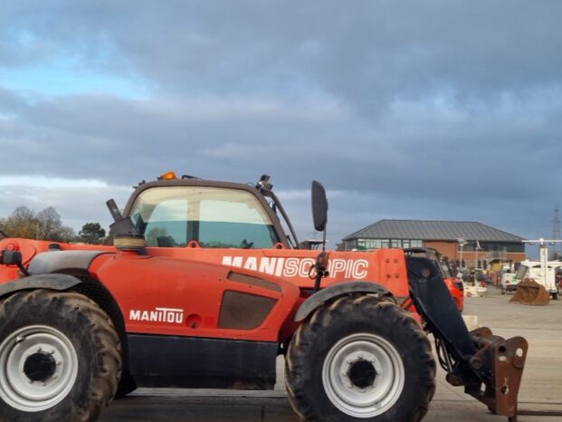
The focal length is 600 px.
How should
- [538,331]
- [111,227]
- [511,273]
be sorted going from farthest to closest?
[511,273]
[538,331]
[111,227]

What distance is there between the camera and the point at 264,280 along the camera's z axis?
467cm

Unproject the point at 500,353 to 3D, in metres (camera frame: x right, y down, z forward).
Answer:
(1.74, 1.13, 4.68)

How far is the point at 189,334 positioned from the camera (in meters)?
4.50

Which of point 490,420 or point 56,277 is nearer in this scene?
point 56,277

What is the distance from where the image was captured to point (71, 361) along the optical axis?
4439 mm

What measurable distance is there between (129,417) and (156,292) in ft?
5.59

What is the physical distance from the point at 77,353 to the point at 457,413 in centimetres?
375

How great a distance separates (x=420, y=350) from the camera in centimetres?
428

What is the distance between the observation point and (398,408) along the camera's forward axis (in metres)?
4.27

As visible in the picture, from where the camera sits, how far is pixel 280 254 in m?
5.04

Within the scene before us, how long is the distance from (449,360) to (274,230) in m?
1.95

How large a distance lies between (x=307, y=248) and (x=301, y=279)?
1.92ft

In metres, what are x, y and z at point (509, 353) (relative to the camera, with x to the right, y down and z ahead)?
(1.81, 1.13, 4.67)

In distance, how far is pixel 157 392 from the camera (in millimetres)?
6747

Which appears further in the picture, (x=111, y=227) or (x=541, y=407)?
(x=541, y=407)

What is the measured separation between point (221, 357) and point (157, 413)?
1.65 metres

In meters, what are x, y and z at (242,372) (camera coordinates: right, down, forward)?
(-0.29, 1.21, 4.47)

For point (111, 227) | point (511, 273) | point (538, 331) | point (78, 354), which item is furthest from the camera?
point (511, 273)

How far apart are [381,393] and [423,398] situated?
0.31m

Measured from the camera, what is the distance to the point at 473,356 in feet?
16.0

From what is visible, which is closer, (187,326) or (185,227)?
(187,326)

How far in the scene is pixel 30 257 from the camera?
5209 millimetres
